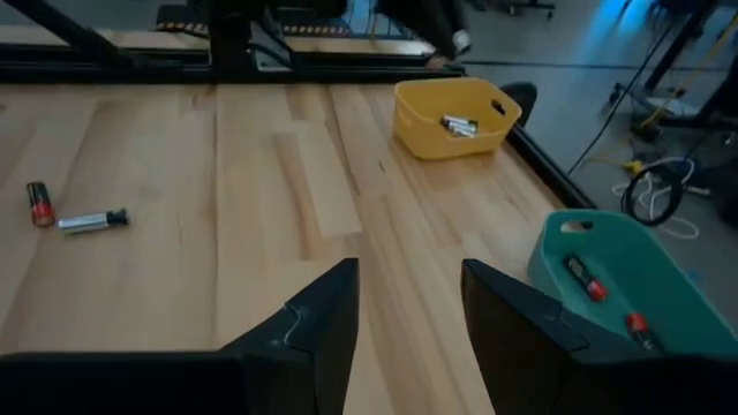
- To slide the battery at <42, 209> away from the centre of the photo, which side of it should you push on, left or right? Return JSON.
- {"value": "right"}
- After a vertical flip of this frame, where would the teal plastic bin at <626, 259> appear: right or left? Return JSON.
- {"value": "right"}
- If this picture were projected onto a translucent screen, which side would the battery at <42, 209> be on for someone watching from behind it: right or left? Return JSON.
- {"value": "right"}
